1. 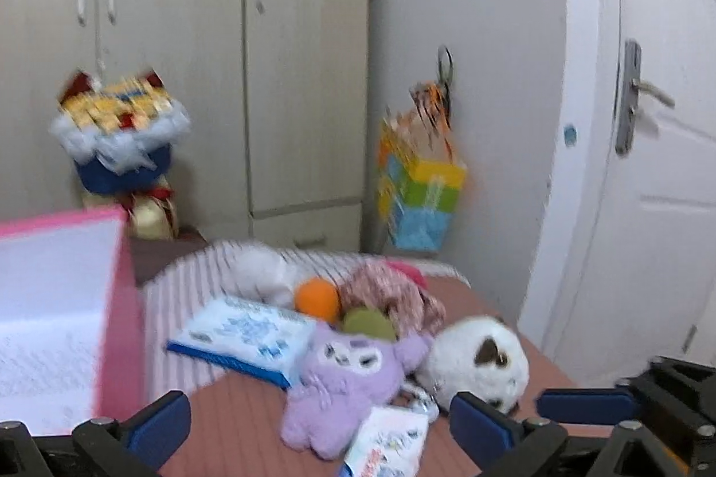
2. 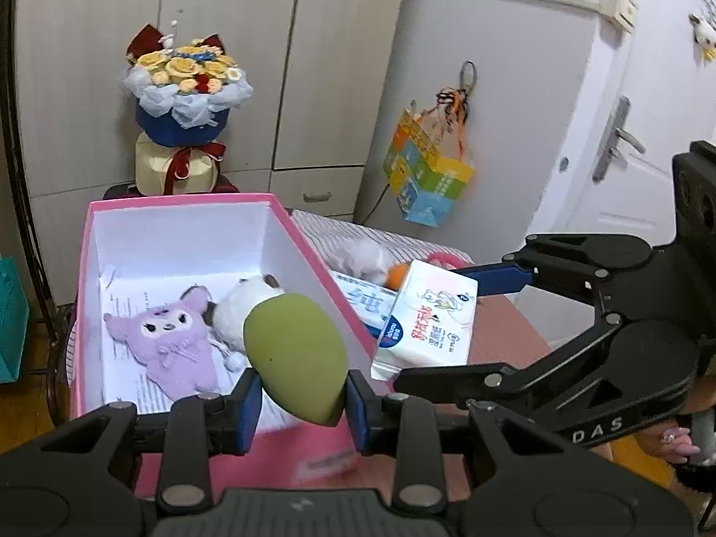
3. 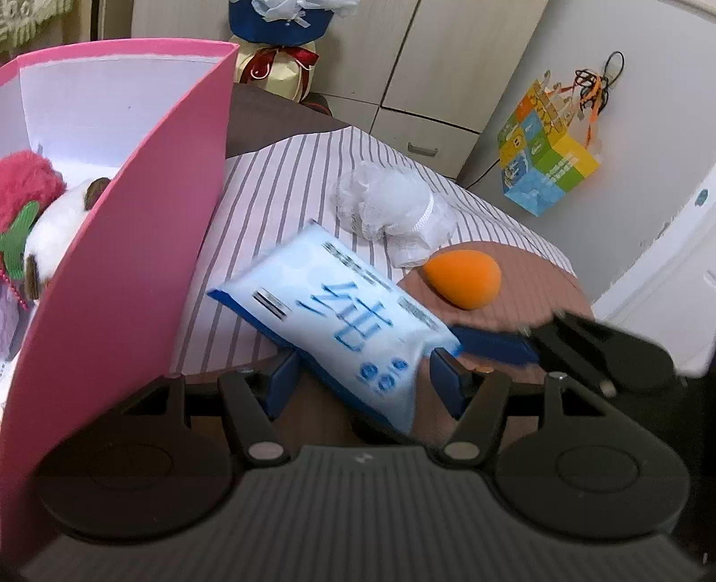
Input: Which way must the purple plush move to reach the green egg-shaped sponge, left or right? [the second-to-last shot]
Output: Right
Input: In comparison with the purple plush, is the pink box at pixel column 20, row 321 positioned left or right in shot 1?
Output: Left
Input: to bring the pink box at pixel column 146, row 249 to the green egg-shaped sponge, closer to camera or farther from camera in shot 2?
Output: Closer
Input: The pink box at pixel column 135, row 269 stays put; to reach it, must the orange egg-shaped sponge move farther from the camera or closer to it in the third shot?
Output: Closer
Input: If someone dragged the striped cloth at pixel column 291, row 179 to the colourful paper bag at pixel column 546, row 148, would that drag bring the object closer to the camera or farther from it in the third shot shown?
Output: Farther
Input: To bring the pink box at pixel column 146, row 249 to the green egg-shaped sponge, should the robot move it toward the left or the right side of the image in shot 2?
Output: Right
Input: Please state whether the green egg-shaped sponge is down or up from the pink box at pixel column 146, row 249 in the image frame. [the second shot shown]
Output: Down
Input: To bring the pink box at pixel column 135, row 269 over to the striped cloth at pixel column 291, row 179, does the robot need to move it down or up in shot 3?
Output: Up
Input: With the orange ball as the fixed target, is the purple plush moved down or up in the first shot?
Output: Up
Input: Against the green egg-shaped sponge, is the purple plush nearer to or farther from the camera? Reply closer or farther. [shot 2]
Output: Farther
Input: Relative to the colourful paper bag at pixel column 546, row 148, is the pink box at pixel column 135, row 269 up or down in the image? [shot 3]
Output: Down
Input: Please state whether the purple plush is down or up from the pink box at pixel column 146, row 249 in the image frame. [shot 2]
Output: Down
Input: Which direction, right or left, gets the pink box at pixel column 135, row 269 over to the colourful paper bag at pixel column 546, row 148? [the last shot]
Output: Right
